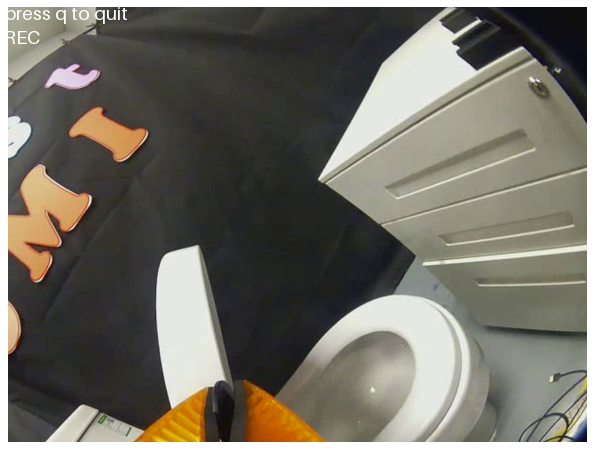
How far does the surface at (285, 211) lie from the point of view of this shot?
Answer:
1073 millimeters
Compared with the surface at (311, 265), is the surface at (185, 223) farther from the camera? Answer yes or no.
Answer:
no
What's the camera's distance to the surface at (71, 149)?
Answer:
803 millimeters
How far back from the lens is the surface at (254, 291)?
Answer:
986 millimeters
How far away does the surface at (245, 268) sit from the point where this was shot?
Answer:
983 millimeters
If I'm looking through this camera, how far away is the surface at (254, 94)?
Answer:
1096 millimeters
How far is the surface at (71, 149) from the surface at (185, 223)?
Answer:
561 millimeters
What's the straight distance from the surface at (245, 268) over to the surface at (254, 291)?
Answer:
101 millimeters
